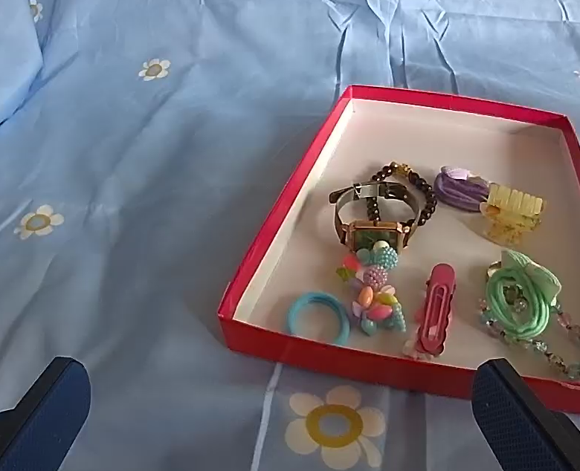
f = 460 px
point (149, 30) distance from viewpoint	24 in
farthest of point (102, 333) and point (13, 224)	point (13, 224)
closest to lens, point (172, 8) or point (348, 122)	point (348, 122)
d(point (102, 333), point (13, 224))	7 in
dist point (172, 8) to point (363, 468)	25 in
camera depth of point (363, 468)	7 in
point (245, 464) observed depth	8 in
